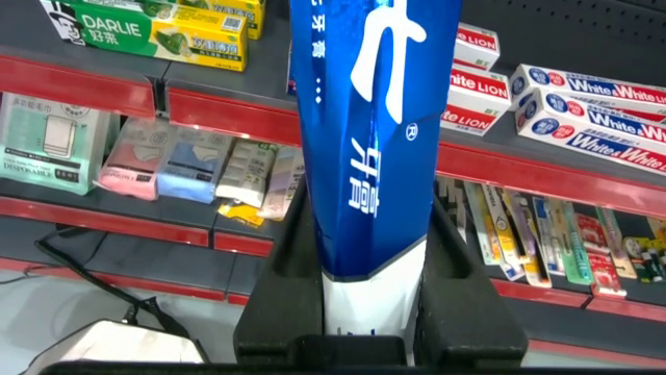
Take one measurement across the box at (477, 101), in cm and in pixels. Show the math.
True span ≈ 6.4 cm
Edges: (471, 132), (484, 72)
Span in the image = √((484 - 471)² + (132 - 72)²) = 61 px
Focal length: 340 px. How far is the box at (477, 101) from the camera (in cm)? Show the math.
Distance = focal length × true span / span in the image = 340 × 6.4 / 61 = 35.7 cm
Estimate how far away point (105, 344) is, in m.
0.863
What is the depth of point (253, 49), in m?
0.394
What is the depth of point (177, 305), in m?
1.072
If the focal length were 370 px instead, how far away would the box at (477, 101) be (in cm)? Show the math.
Distance = focal length × true span / span in the image = 370 × 6.4 / 61 = 38.8 cm
